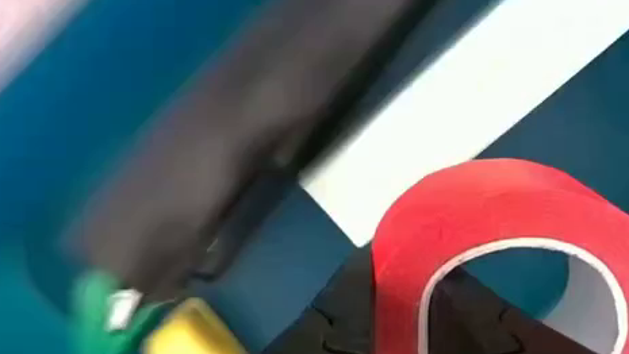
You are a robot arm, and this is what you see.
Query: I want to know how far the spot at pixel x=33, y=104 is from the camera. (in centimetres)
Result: 14.7 centimetres.
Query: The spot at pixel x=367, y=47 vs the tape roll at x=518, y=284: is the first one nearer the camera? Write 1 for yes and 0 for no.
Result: 1
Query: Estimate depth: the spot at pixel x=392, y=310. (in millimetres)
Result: 82 millimetres.
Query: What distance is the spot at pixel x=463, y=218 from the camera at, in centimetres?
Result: 7.9 centimetres.
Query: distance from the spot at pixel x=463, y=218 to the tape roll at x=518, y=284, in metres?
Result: 0.096 metres.
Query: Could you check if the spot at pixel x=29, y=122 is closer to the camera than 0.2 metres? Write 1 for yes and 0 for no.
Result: 1
